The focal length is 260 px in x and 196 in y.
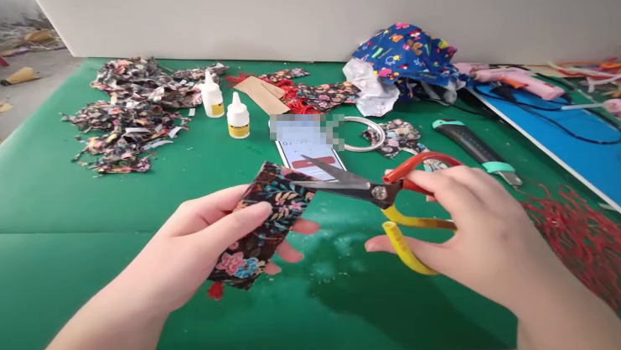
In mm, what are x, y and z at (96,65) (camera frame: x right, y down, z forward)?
(-402, -269, 409)

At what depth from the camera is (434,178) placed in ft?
0.61

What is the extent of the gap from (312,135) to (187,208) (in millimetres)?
259

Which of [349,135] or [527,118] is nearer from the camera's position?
[349,135]

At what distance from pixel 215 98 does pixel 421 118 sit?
1.130 feet

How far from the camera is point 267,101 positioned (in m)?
0.42

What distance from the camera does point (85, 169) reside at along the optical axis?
0.30 m

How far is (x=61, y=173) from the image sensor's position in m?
0.29

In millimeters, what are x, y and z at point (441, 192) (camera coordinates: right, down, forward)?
(82, 13, 184)

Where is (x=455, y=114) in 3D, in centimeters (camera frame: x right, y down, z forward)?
(25.2, -14.3, 48.0)

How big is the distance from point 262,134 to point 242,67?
23.8cm

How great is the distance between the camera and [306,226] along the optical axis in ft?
0.62

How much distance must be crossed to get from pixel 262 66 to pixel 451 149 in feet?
1.29

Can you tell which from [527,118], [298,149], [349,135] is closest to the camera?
[298,149]

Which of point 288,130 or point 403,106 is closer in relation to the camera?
point 288,130

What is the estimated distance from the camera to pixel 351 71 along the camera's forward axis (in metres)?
0.47

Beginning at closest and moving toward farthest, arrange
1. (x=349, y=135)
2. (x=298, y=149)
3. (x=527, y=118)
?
(x=298, y=149) → (x=349, y=135) → (x=527, y=118)

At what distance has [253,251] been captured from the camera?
18.2 centimetres

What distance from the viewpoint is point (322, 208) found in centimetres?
33.1

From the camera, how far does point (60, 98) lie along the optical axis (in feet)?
1.17

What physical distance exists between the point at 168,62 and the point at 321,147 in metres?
0.40

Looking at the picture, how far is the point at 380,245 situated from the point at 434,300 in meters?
0.15
